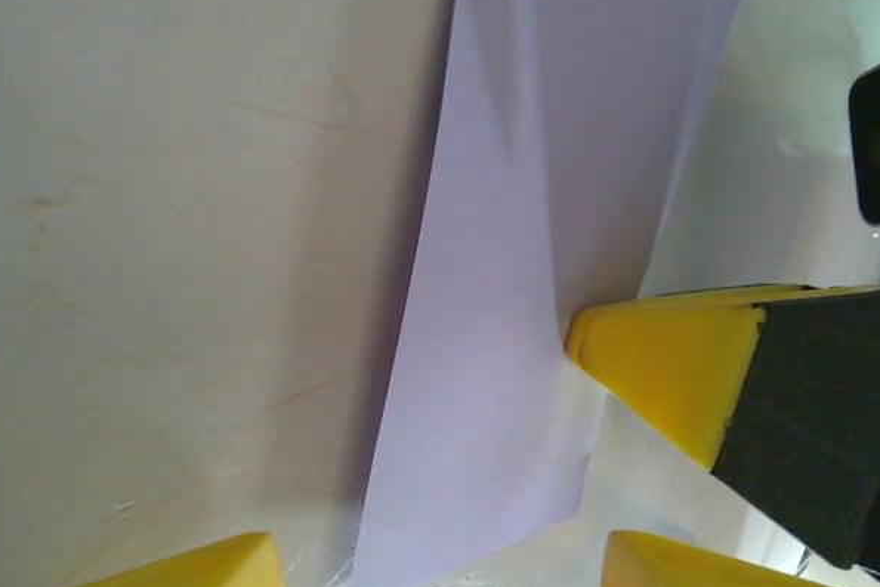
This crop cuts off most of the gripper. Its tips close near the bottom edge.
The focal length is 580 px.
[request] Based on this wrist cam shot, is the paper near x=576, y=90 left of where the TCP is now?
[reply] No
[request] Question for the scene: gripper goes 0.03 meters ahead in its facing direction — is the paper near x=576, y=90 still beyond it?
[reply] Yes
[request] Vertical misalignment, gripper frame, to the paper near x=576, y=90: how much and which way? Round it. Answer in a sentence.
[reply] Looking through the wrist camera, the vertical separation between the gripper's forward line and the paper near x=576, y=90 is 0.07 meters up.
